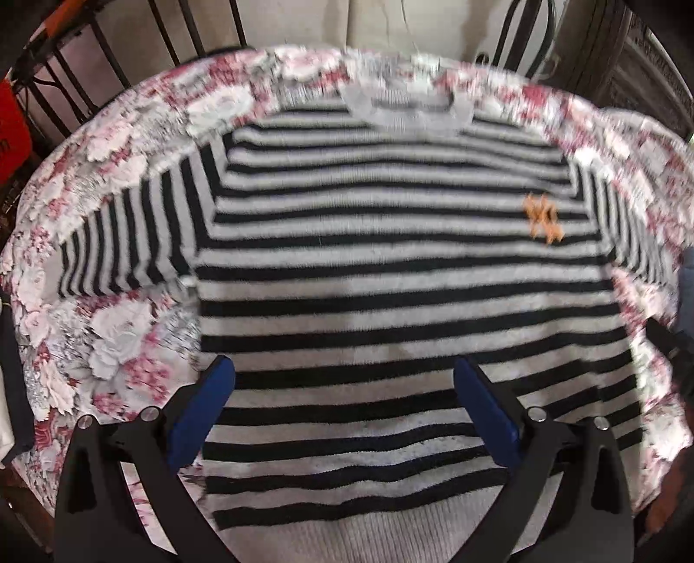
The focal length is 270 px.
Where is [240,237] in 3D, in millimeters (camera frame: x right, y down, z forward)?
(-111, -52, 255)

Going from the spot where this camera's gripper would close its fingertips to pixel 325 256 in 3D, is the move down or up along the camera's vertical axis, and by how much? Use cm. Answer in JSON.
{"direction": "up", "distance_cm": 6.5}

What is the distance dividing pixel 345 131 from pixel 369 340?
24.6 centimetres

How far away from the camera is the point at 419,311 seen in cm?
23.6

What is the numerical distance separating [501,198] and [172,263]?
0.376 meters

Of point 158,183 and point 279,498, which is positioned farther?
point 158,183

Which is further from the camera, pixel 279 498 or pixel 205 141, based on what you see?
pixel 205 141

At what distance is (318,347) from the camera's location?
0.224m

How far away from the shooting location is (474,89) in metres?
0.299

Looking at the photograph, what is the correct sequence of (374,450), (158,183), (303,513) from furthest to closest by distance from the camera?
(158,183), (374,450), (303,513)

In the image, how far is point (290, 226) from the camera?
0.258 meters

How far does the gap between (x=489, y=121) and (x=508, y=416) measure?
39.7cm

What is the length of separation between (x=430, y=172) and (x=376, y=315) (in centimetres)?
17.5

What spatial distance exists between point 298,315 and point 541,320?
0.248 metres

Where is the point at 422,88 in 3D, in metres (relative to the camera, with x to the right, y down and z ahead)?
(0.107, -0.293, 0.300)

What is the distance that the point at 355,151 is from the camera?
0.282m

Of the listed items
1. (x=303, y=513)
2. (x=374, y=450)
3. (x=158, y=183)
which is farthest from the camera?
(x=158, y=183)

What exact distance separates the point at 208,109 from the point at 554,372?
542 mm

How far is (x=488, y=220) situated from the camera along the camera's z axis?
0.260 meters

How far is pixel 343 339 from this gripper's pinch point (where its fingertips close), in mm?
97

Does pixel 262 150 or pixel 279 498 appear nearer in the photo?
pixel 279 498

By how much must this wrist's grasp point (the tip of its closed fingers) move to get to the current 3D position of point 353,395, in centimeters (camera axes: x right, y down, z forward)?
(0.4, 5.3, 7.8)

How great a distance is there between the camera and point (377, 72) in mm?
307

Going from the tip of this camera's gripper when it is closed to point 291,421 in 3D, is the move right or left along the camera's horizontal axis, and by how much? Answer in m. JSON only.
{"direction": "left", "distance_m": 0.047}

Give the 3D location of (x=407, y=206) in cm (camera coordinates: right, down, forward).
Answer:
(6.1, -8.5, 26.5)

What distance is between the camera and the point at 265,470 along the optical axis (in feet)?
0.544

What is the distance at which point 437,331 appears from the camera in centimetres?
22.9
